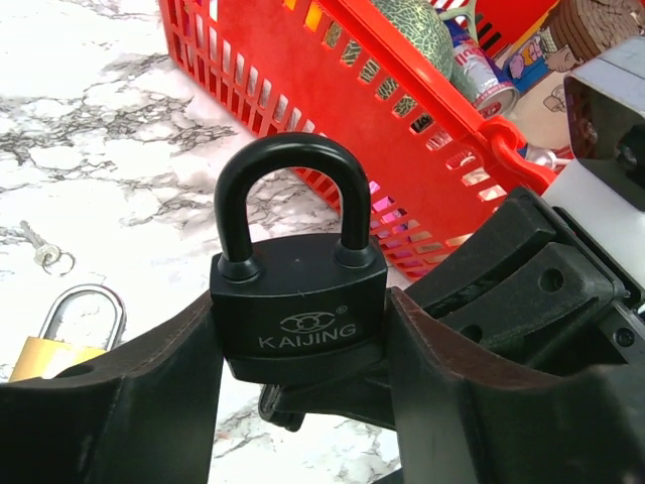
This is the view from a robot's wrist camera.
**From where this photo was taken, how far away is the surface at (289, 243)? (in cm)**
Roughly 12.9cm.

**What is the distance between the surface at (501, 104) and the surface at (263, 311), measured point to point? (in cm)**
Roughly 35.8cm.

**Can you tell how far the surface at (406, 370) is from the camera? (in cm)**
Roughly 10.2cm.

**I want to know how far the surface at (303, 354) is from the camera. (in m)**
Roughly 0.128m.

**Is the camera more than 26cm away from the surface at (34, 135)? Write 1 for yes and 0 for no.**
1

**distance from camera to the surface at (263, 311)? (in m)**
Roughly 0.116m.

